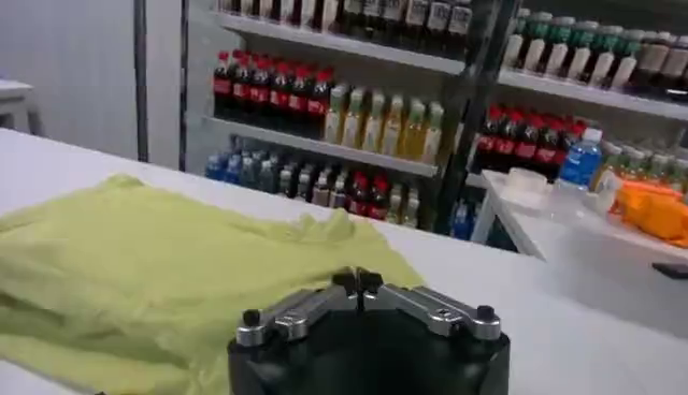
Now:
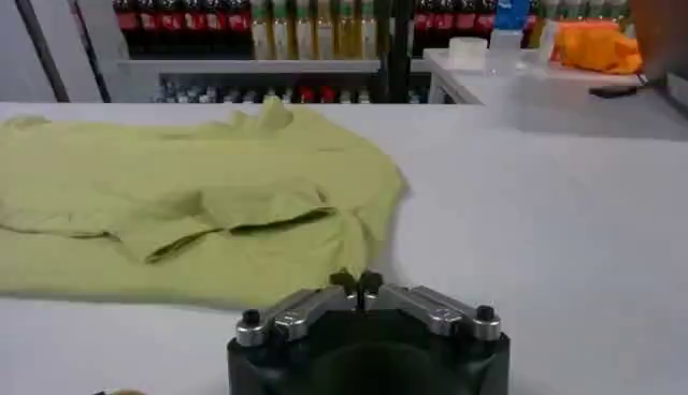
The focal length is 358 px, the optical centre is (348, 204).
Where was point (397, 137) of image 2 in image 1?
[457, 285]
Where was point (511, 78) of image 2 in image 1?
[569, 227]
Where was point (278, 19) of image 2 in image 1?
[352, 112]
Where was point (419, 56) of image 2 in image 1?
[477, 173]
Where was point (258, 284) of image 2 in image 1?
out of view
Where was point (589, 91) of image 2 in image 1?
[653, 266]
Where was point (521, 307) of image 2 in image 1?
out of view
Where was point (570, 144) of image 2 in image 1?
[635, 336]
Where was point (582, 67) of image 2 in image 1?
[643, 229]
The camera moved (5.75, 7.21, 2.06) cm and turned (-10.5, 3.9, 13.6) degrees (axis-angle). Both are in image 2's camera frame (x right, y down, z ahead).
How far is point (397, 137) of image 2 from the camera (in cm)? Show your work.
Match in image 1: (457, 285)
Lens distortion: small
Corrected for the turn = (457, 285) rotated by (10.5, -3.9, -13.6) degrees = (437, 194)
Shift in y = 194 - 137 = 57 px
Pixels from centre = 194 - 204 = -10 px
Depth = (focal length * move down - pixels from centre * move ahead) / shift = (358 * 7.21 - (-10) * 2.06) / 57 = (2581.18 - (-20.6)) / 57 = 2601.78 / 57 = 45.6 cm
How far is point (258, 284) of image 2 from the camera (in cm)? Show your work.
Match in image 1: out of view, so can't triangulate
Estimated depth ~ 22.8 cm
